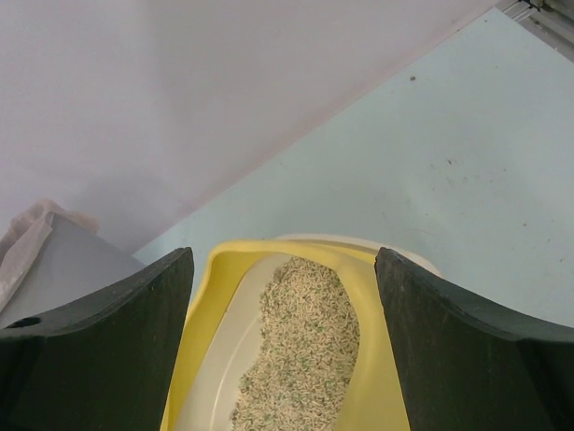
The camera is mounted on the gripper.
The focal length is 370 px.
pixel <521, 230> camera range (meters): 0.37
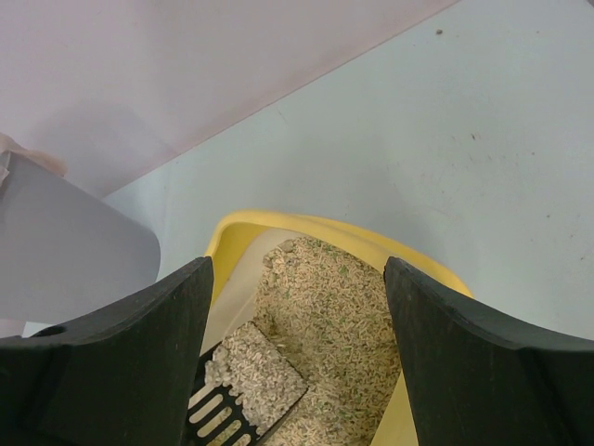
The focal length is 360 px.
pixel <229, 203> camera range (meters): 0.60
